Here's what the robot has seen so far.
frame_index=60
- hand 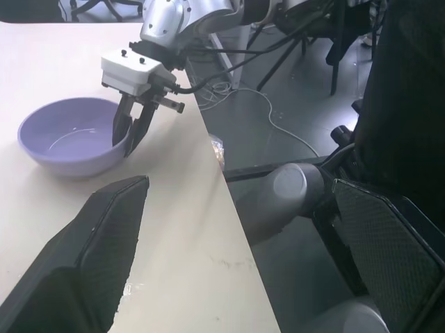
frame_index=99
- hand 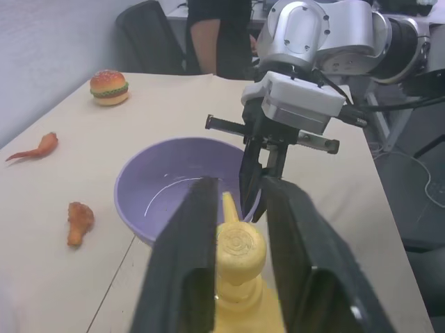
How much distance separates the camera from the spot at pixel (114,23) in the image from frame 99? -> 0.883 meters
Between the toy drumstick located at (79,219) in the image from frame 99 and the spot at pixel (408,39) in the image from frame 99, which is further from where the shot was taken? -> the toy drumstick located at (79,219) in the image from frame 99
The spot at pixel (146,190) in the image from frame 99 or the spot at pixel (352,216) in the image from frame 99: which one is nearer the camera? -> the spot at pixel (146,190) in the image from frame 99
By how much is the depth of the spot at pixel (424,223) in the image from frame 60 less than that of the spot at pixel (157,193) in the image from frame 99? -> 0.226 meters
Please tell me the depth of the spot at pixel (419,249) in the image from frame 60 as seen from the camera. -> 0.061 meters
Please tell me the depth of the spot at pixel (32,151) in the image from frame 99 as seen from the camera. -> 0.519 meters
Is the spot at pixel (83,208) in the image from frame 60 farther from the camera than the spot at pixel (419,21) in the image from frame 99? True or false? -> false
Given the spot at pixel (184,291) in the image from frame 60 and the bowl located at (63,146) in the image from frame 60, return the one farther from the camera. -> the bowl located at (63,146) in the image from frame 60
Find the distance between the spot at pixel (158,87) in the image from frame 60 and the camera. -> 0.317 meters
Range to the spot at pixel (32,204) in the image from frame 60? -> 0.319 meters
